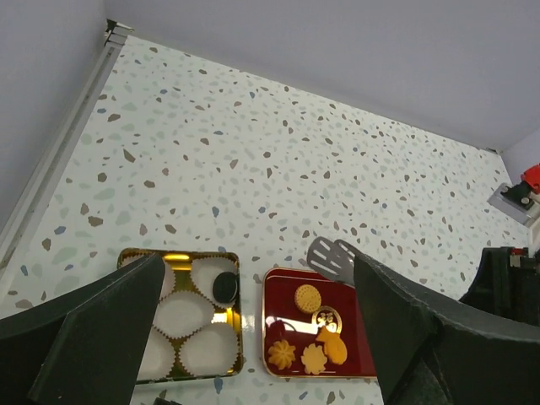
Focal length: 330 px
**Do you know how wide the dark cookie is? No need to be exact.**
35 mm

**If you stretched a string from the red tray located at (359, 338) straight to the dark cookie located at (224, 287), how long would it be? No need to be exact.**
248 mm

